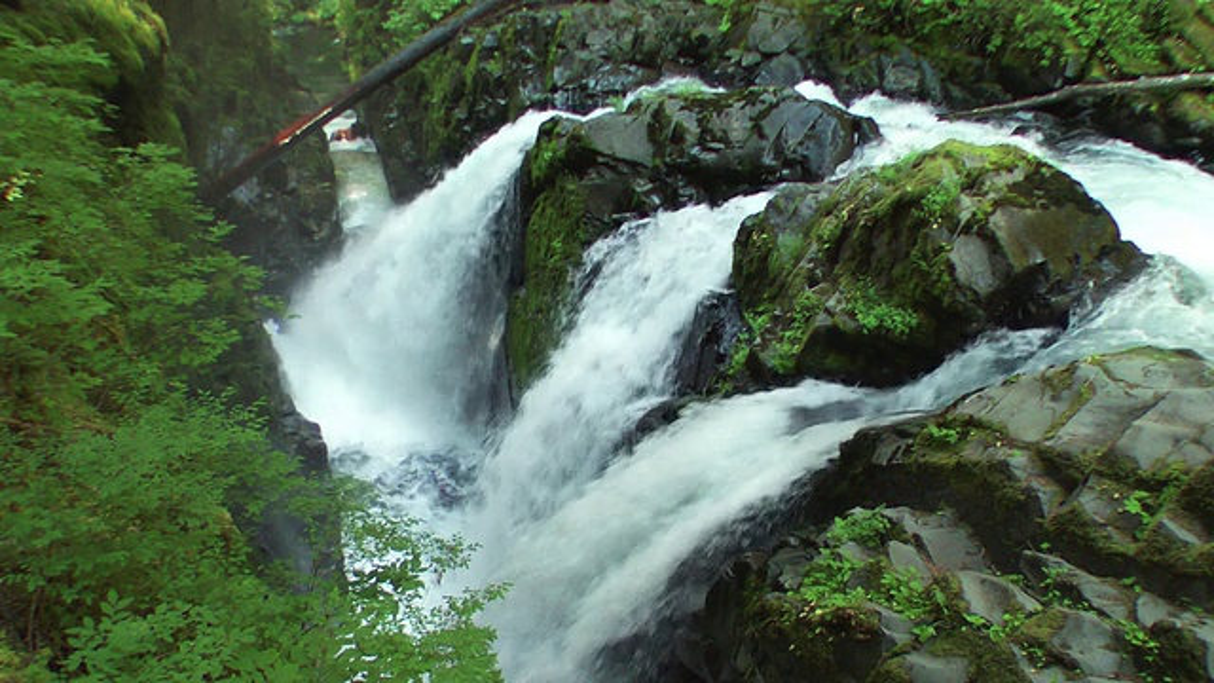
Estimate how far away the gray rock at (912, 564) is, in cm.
364.5
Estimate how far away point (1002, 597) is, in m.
3.33
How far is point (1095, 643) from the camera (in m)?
3.02
